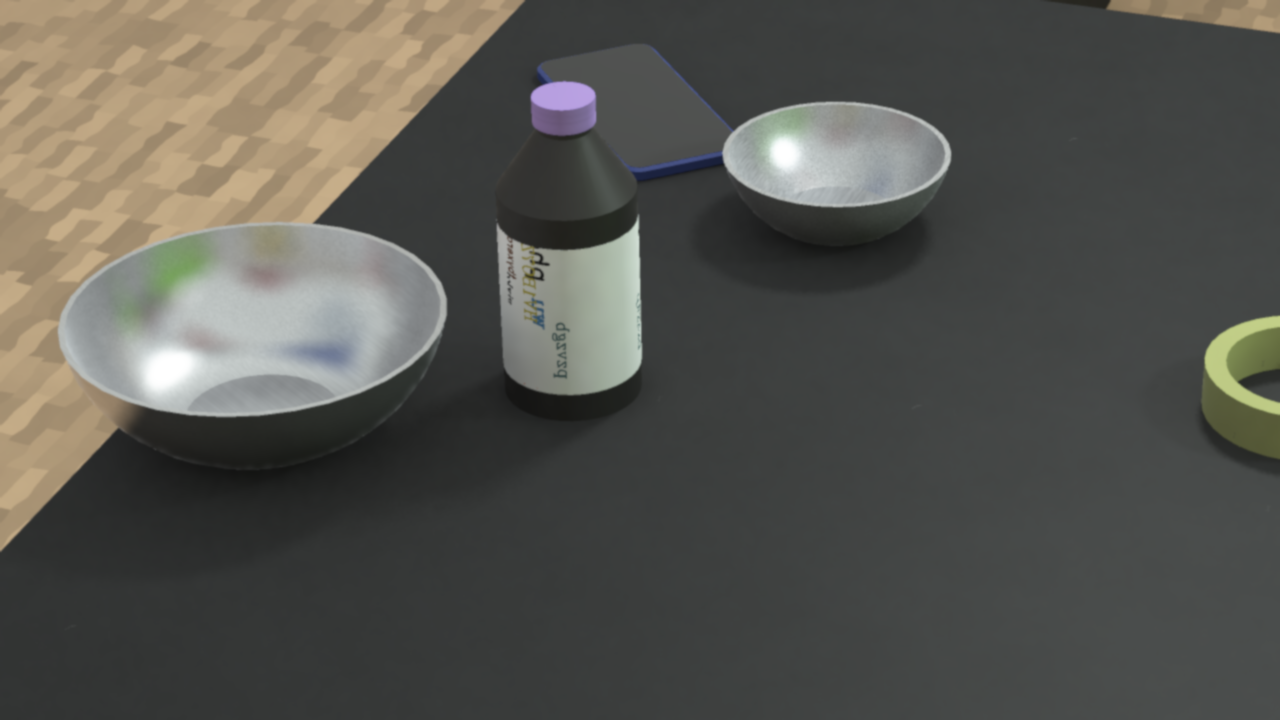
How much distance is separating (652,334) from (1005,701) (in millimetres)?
346

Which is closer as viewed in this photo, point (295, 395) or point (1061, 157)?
point (295, 395)

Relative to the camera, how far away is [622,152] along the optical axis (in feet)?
6.152

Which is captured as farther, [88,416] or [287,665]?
[88,416]

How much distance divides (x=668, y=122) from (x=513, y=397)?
11.61 inches

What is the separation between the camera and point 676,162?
73.44 inches

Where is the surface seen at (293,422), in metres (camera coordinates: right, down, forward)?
(-0.157, 0.028, 1.556)

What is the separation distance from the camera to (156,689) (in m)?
1.471

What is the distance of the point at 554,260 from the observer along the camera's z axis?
160.7 cm

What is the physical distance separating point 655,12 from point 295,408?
571 millimetres

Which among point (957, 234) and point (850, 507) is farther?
point (957, 234)

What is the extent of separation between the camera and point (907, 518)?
61.93 inches

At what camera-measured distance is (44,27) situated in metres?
3.518

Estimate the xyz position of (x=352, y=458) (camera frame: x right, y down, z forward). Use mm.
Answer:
(-137, 47, 1627)

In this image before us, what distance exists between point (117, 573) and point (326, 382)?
177mm

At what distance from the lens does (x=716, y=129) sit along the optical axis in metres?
1.897

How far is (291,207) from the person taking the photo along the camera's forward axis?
3.170 meters
